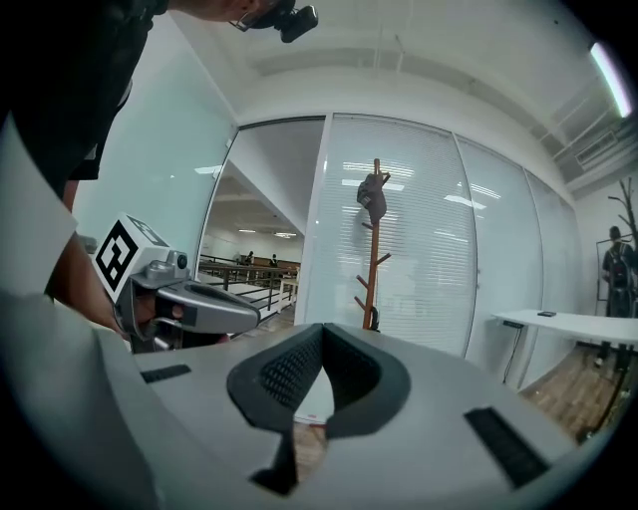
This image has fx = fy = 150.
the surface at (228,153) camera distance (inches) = 48.4
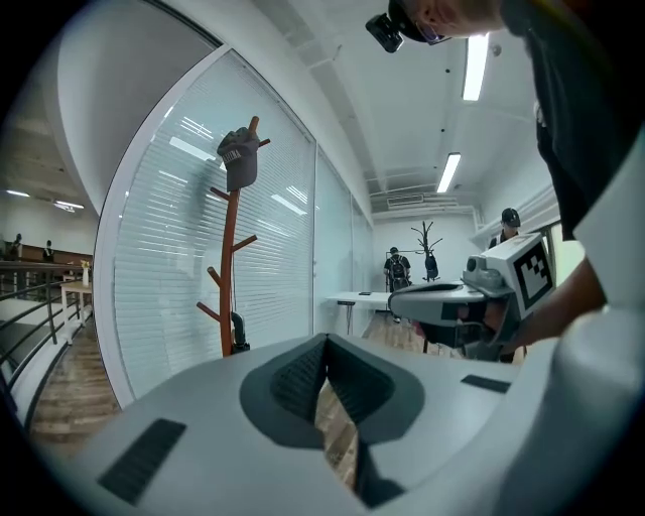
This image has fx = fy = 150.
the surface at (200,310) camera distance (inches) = 16.9
